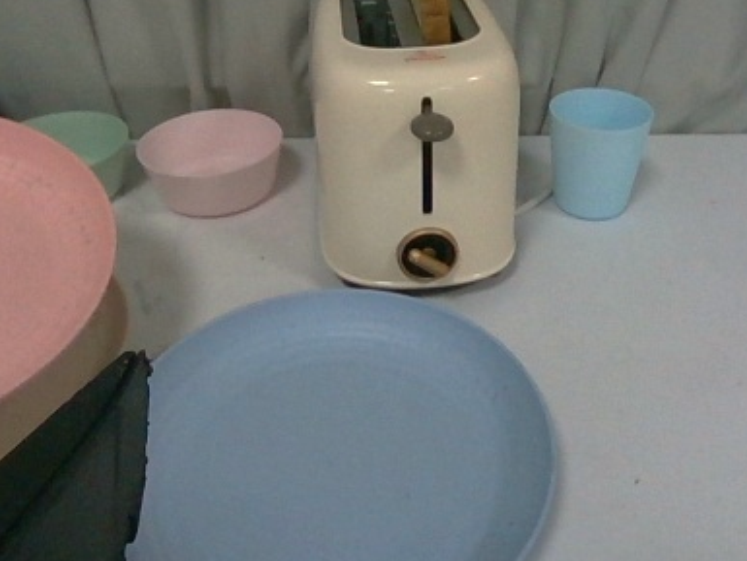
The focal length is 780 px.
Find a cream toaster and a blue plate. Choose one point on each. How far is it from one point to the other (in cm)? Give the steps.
Cream toaster: pixel (416, 123), depth: about 44.2 cm
Blue plate: pixel (352, 449), depth: about 40.5 cm
Offset in the image plane: about 17.8 cm
Depth offset = 44.2 - 40.5 = 3.7 cm
Straight-line distance = sqrt(offset in the image plane^2 + depth offset^2) = sqrt(17.8^2 + 3.7^2) = 18.2 cm
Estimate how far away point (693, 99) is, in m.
0.69
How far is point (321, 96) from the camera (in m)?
0.48
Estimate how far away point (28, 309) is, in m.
0.42
